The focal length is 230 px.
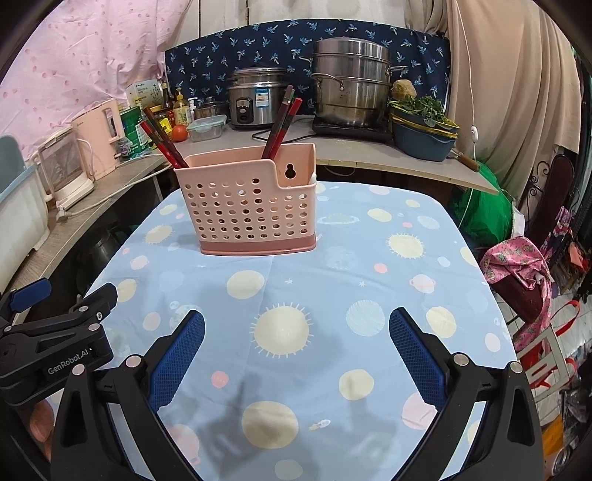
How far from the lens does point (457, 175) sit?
548 mm

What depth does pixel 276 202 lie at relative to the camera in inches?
11.35

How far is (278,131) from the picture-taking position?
0.225 metres

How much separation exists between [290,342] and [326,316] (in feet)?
0.173

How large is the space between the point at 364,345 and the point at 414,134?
0.618 meters

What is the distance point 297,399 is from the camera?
0.617 ft

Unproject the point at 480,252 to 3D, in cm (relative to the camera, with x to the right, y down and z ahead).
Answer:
(76.9, 1.6, 73.9)

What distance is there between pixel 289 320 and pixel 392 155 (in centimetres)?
58.4

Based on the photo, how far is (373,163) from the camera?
54.7 cm

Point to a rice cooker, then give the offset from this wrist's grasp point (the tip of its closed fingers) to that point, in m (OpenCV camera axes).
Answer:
(255,97), offset (-0.157, -0.590, 0.571)

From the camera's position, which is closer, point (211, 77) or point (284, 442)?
point (284, 442)

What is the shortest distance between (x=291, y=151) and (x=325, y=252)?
6.10 inches

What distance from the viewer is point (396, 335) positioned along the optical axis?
9.9cm

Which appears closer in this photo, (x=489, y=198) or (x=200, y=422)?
(x=200, y=422)

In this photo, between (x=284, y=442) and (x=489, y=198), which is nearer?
(x=284, y=442)

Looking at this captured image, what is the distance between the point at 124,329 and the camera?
9.29 inches

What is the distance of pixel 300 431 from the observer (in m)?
0.163

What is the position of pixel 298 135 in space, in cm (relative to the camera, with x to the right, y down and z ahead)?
(0.2, -39.1, 72.6)
